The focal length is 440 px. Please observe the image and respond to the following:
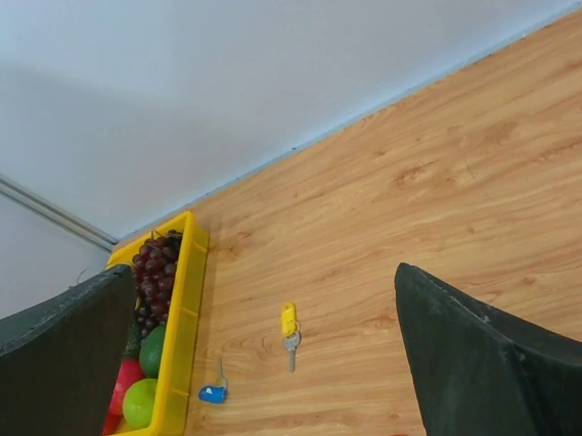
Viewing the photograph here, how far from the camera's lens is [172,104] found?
732mm

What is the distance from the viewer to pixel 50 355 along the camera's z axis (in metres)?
0.085

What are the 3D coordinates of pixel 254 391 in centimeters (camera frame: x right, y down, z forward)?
(-4.7, 22.2, 55.6)

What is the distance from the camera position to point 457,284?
0.467 meters

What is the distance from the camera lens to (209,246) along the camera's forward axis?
0.787 metres

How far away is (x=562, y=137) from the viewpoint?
0.481 metres

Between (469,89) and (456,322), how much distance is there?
0.572 meters

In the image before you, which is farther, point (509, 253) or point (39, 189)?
point (39, 189)

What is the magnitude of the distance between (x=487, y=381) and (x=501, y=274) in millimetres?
400

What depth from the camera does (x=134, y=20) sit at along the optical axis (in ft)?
2.011

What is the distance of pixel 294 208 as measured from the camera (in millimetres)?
697

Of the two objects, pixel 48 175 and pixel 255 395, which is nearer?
pixel 255 395

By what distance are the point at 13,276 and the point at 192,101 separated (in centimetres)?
54.0

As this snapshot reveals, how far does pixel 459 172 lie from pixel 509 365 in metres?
0.497

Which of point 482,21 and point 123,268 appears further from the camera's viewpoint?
point 482,21

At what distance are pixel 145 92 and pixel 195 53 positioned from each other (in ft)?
0.401

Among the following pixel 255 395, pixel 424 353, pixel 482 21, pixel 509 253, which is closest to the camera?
pixel 424 353

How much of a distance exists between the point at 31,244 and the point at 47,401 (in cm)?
98.9

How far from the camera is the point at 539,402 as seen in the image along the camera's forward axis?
6.8 cm

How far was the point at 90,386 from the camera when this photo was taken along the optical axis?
10.4 cm

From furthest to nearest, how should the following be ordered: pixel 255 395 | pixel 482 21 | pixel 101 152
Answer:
pixel 101 152, pixel 482 21, pixel 255 395

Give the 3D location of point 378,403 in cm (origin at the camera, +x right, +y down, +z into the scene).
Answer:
(8.9, 19.0, 45.1)

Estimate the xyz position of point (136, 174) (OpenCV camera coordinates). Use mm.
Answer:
(-316, -90, 879)
